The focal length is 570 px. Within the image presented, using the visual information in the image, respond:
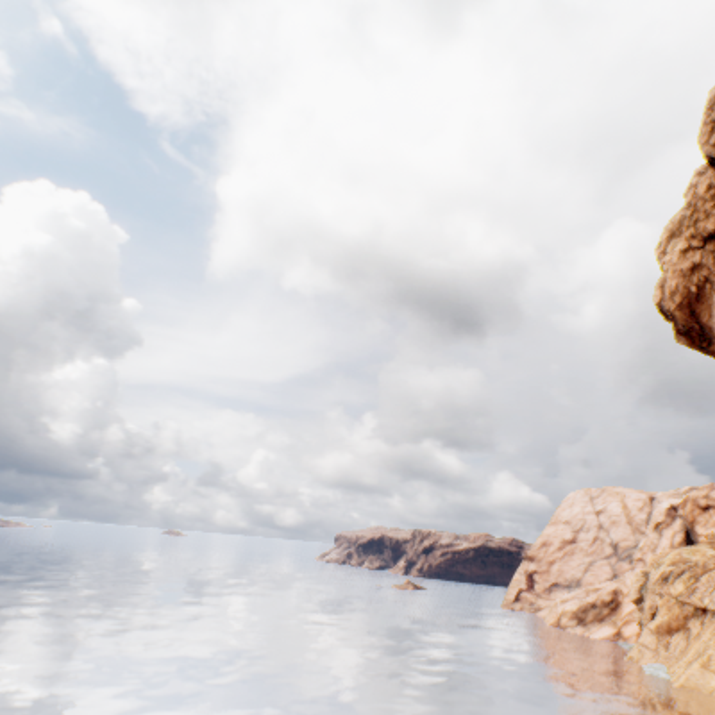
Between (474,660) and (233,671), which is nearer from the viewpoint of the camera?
(233,671)

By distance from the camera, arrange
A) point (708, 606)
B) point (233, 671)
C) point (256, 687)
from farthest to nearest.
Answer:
1. point (708, 606)
2. point (233, 671)
3. point (256, 687)

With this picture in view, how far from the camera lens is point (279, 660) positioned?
54201 mm

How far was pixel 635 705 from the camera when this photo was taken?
163 feet

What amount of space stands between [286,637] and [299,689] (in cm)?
2197

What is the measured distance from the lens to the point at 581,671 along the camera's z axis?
203 ft

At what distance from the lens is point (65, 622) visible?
62.4 m

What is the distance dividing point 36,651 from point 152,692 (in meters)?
16.3

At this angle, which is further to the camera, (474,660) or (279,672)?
(474,660)

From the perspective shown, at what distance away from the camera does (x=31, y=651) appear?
161 feet

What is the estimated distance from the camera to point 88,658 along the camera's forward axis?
1909 inches

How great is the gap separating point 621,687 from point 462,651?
1788 centimetres

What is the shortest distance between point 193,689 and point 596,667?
1872 inches

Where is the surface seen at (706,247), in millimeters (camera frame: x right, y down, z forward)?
(14114, -4281, 23926)

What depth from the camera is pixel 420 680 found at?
5162cm

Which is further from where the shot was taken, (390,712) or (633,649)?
(633,649)

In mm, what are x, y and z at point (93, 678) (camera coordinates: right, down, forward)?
(-20987, 25653, 42950)

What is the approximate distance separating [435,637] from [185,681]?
41.0 metres

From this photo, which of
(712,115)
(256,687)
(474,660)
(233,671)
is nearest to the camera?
(712,115)

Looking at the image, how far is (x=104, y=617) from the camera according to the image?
67.7m

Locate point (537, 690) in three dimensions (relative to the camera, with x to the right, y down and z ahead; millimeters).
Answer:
(16861, 31628, 51668)

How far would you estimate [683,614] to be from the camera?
229ft

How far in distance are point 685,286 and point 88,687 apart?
46.7 meters
